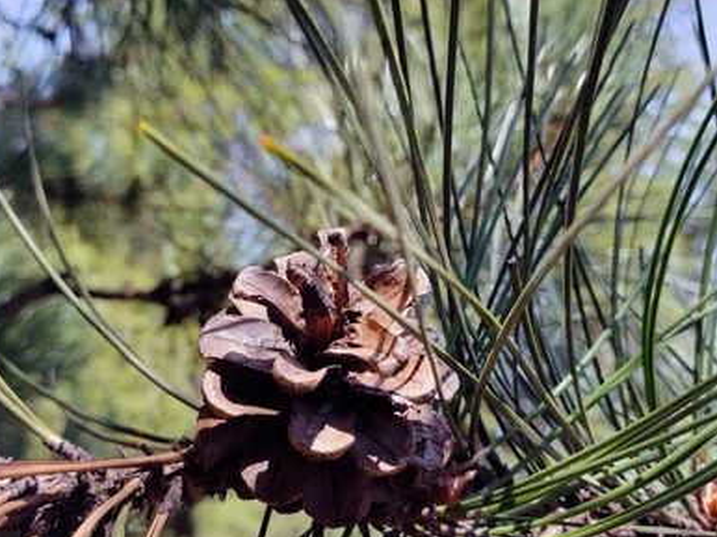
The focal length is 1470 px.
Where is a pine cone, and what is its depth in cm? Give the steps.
Pixel: (322, 391)
Opposite edges: (270, 268), (374, 513)
Size in pixels = √((374 - 270)² + (513 - 268)²) = 266 px
Physical size ≈ 5.5 cm
Distance = focal length · physical size / size in pixels = 1470 · 5.5 / 266 = 30.4 cm
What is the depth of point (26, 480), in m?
0.292
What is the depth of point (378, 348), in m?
0.303
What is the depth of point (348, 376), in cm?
30.4
